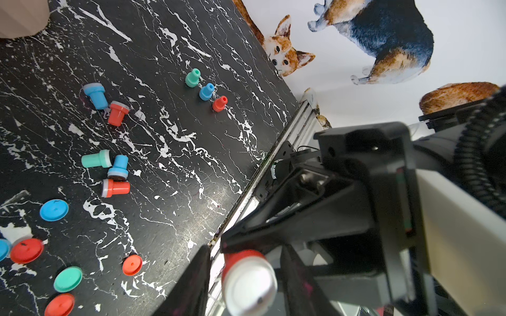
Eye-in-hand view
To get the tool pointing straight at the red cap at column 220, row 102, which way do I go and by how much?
Left by 0.060m, then up by 0.007m
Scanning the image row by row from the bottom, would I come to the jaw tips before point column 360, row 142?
Yes
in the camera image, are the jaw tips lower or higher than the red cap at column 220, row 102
Lower
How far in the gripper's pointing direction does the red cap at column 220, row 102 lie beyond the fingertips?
0.338m
